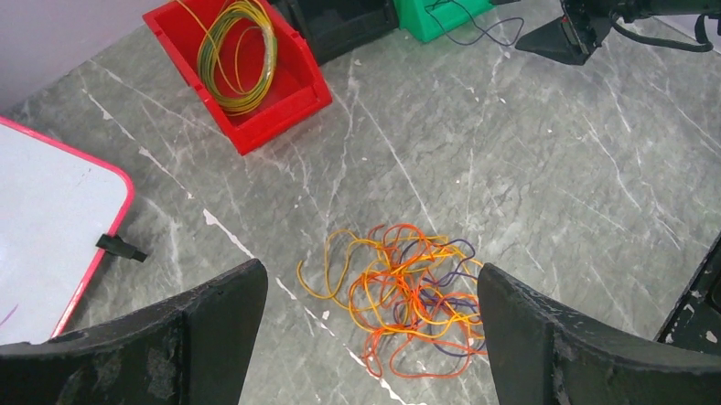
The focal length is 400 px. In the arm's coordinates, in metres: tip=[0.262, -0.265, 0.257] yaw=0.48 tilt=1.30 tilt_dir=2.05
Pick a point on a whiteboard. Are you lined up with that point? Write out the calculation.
Whiteboard: at (66, 192)
Spot straight below the gripper: (375, 344)
Gap right in the picture: about -0.278 m
Gap up in the picture: about 0.116 m
Picture right, in the arm's axes = (cos(yaw), sin(yaw)) = (cos(0.48), sin(0.48)) = (0.887, 0.462)
Picture up, in the arm's axes = (-sin(yaw), cos(yaw)) = (-0.462, 0.887)
Move = gap right * picture right + gap up * picture up = -0.278 * (0.887, 0.462) + 0.116 * (-0.462, 0.887) = (-0.300, -0.026) m
New position = tip + move = (0.262, -0.265) + (-0.300, -0.026) = (-0.038, -0.291) m
Distance to move = sqrt((-0.300)^2 + (-0.026)^2) = 0.301 m
Lined up (within 0.02 m)? 0.301 >= 0.02, so no
